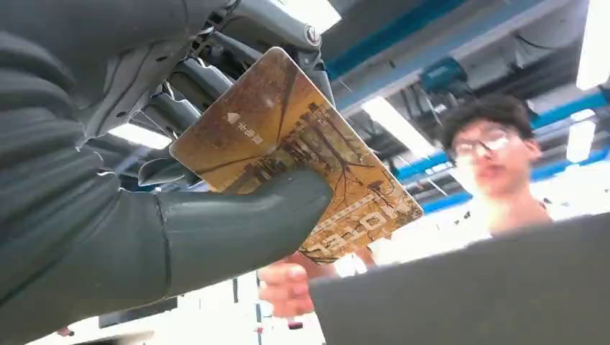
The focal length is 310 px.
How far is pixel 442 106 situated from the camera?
71.88 inches

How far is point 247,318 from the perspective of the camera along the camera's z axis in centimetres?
60.5

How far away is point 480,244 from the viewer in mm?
202

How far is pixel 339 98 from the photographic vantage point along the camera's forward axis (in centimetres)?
240.7
